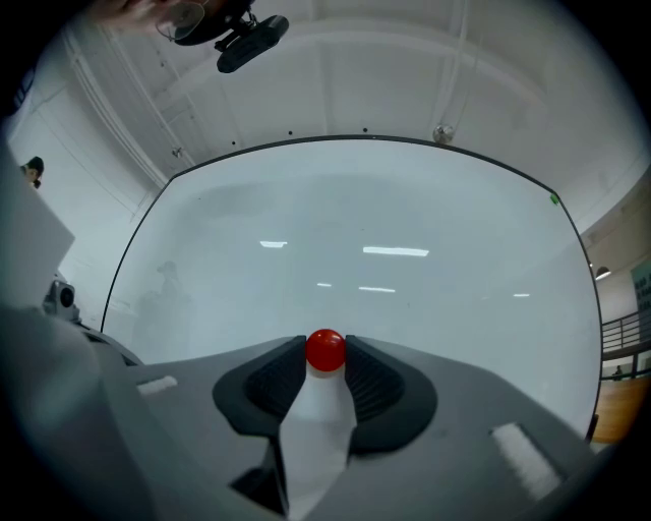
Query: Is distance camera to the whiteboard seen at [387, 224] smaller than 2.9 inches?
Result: No
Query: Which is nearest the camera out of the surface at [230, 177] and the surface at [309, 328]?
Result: The surface at [309, 328]
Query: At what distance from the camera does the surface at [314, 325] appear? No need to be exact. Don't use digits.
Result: Five inches
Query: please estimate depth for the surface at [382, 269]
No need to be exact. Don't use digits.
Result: Five inches
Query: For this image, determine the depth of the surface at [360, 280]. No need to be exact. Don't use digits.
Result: Five inches
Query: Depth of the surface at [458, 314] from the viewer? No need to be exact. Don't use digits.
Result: Four inches
